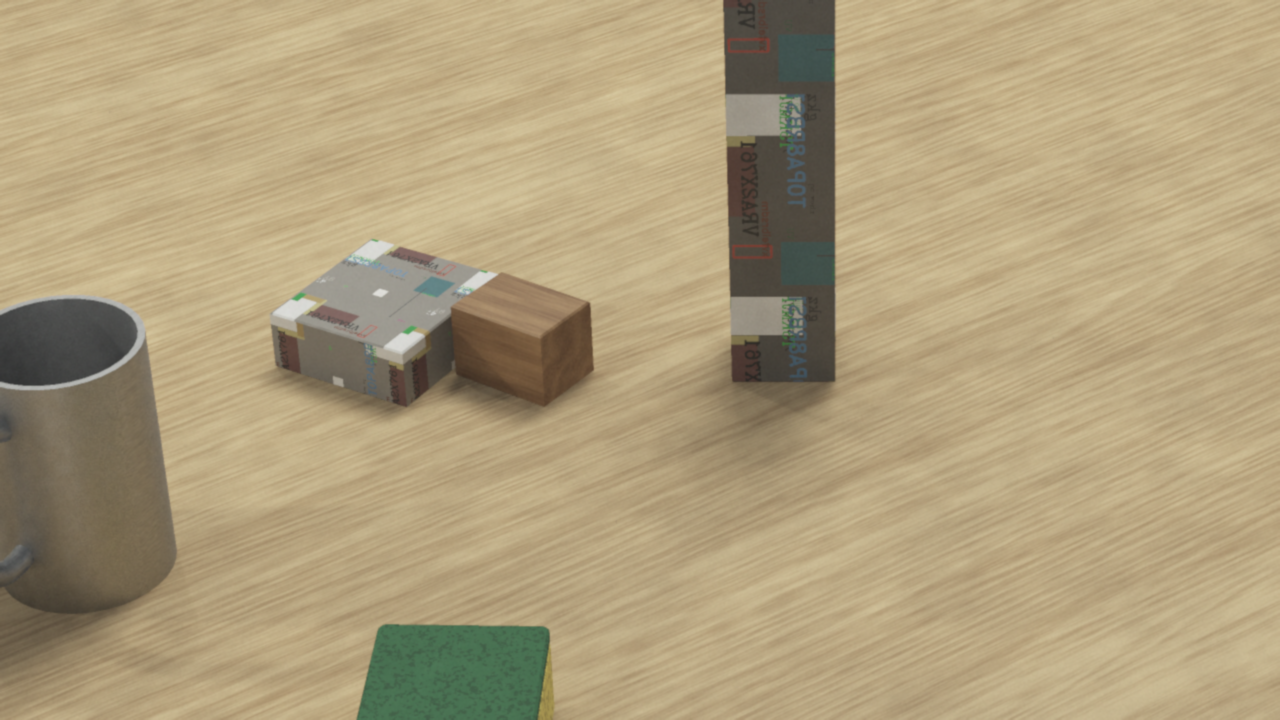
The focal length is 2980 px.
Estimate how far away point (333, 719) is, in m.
1.158
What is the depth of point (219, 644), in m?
1.202
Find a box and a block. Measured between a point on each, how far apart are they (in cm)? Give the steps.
Box: at (376, 322), depth ≈ 135.7 cm
Block: at (522, 338), depth ≈ 133.2 cm
Difference across the image ≈ 6.8 cm
Depth difference = 135.7 - 133.2 = 2.5 cm
Total distance = √(difference across the image² + depth difference²) = √(6.8² + 2.5²) = 7.2 cm
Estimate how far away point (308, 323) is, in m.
1.358
